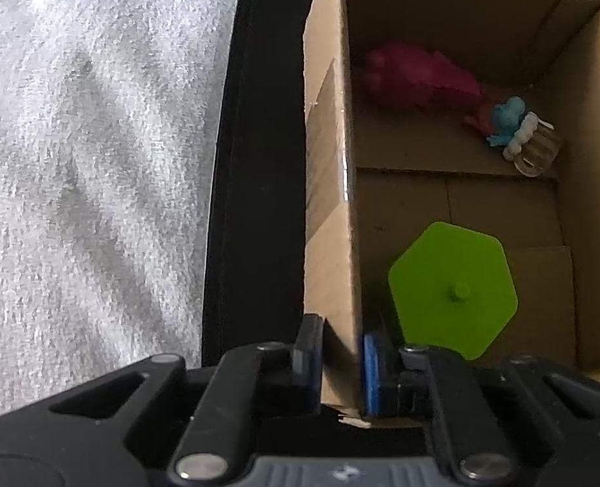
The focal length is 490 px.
> How much farther than point (492, 320) is point (263, 179) from the camera? Tell me briefly.
The camera's distance to point (263, 179) is greater than its distance to point (492, 320) by 74 millimetres.
> How far away does point (538, 29) sit from the point where this was shot? Tell me briefly.
In camera coordinates, point (538, 29) has a depth of 237 millimetres.
> Could you tell me how far apart point (263, 179) and point (556, 107) really are? Tell me briefly.
The actual distance between point (263, 179) and point (556, 107) is close to 184 millimetres.
